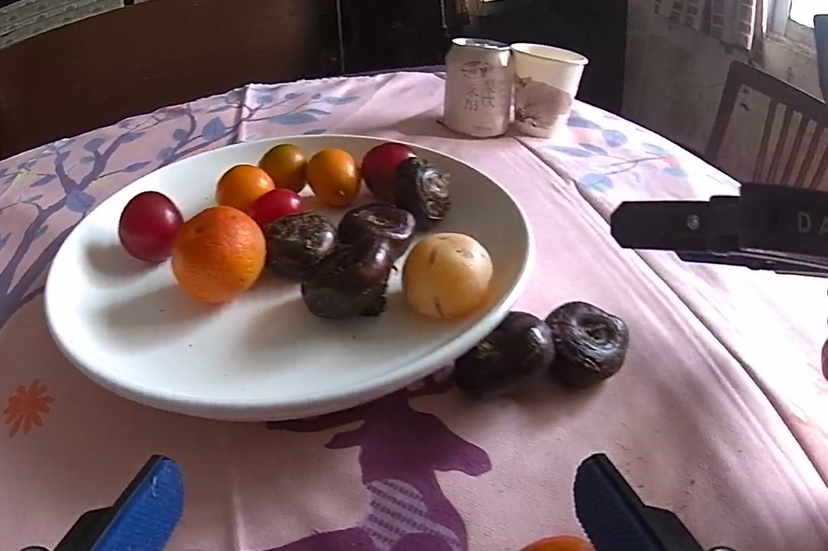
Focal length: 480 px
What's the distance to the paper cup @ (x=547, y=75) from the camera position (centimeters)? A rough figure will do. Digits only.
37
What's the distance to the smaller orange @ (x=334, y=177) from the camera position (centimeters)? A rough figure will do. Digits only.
28
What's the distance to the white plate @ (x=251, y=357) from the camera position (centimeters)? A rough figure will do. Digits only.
20
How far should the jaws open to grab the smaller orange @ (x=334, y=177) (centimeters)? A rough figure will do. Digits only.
3
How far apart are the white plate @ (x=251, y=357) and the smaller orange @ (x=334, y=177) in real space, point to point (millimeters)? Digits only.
135
